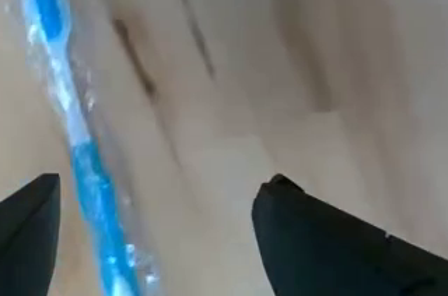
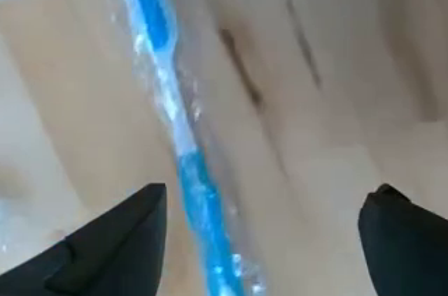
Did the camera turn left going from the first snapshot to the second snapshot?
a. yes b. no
a
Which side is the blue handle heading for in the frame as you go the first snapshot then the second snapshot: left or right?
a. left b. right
b
